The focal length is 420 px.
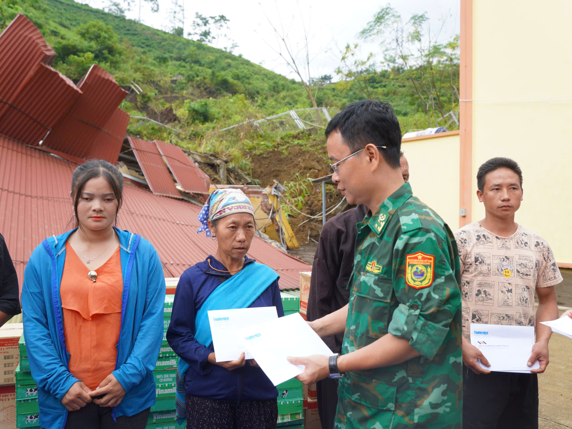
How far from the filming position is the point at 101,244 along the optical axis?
7.22ft

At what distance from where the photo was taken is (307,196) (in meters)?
17.1

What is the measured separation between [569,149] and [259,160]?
1323 cm

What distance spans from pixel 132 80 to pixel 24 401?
75.9 ft

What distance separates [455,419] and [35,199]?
16.9 feet

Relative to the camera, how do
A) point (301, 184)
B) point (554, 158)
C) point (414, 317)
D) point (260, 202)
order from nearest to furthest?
point (414, 317)
point (554, 158)
point (260, 202)
point (301, 184)

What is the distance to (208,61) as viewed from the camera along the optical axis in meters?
39.3

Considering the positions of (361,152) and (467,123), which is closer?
(361,152)

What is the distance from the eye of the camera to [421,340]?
4.33ft

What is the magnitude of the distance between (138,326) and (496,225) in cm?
205

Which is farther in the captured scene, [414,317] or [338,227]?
[338,227]

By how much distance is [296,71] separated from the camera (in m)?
20.5

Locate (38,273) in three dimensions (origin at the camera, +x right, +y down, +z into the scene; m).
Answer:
(-1.17, 0.28, 2.02)

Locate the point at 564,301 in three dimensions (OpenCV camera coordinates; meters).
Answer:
(4.49, 1.40, 6.79)

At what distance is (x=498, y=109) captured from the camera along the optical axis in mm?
8333

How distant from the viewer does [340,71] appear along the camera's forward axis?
24865mm

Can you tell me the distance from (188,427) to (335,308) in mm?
1013

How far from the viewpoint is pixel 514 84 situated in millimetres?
8198

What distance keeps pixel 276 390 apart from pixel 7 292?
1354 mm

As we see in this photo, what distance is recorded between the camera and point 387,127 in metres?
1.54

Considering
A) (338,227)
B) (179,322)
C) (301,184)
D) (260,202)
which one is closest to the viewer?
(179,322)

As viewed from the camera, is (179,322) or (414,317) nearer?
(414,317)

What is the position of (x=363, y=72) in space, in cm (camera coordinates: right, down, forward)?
(454, -833, 2478)
